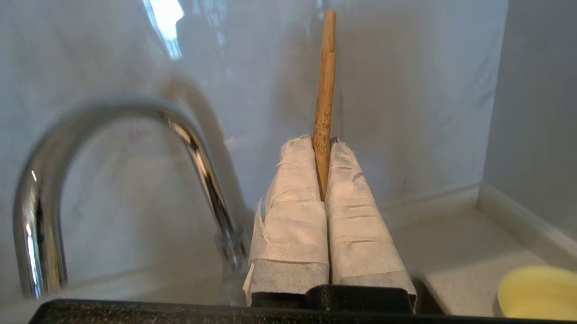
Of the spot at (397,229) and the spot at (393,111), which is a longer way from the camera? The spot at (397,229).
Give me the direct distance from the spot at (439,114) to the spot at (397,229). ~20.6 centimeters.
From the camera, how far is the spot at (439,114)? ~43.5 centimeters.
